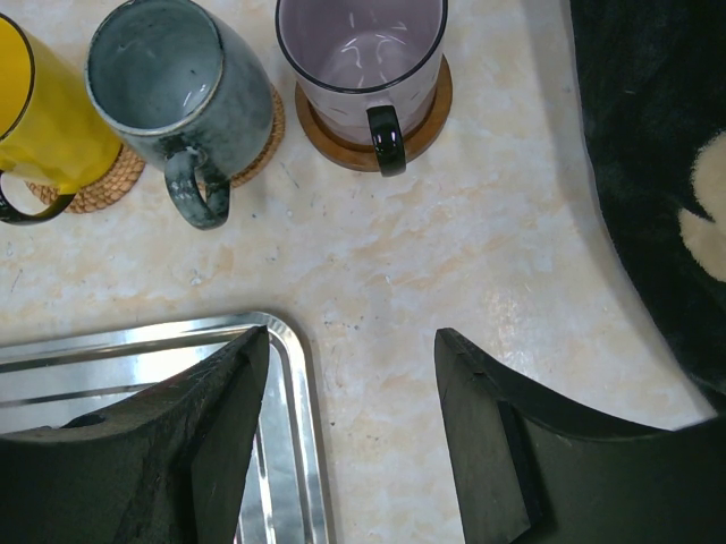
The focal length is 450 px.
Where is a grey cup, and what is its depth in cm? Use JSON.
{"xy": [175, 79], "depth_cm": 30.1}
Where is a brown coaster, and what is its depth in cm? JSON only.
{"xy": [352, 155], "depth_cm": 30.5}
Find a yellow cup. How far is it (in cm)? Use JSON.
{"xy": [57, 144], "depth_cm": 27.1}
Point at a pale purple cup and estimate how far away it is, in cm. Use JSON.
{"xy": [364, 57], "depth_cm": 29.9}
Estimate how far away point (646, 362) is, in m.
0.28
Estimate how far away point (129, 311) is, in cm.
32.4
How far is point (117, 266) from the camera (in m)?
0.33
